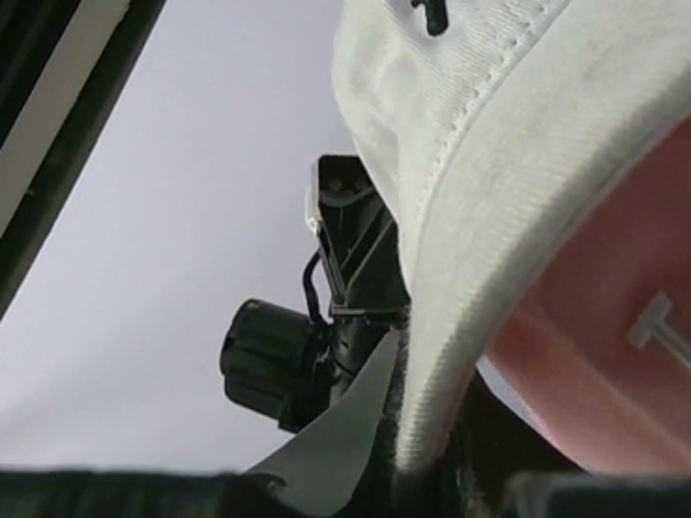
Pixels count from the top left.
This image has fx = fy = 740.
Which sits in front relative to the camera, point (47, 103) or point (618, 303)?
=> point (618, 303)
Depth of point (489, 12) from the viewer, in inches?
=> 4
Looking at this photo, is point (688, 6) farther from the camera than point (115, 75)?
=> no
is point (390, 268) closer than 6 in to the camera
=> no
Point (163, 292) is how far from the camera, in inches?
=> 38
